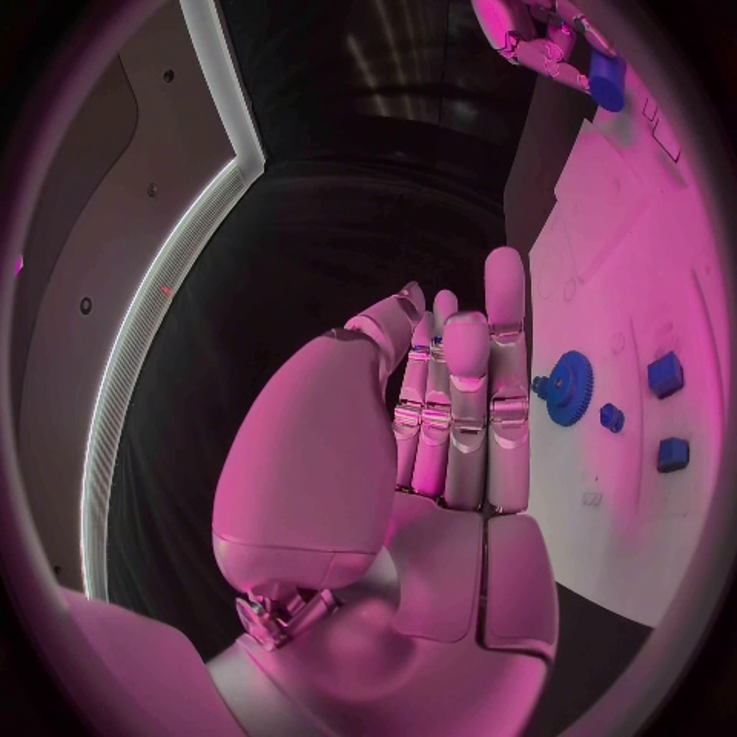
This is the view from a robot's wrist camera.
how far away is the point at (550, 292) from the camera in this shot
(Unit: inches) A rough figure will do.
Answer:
9
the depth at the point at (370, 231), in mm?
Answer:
815
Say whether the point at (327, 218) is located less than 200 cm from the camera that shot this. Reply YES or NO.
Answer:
YES.
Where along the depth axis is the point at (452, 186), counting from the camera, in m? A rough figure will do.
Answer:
0.88
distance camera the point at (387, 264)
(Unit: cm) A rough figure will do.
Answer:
75
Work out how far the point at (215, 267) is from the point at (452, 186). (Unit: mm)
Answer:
1283
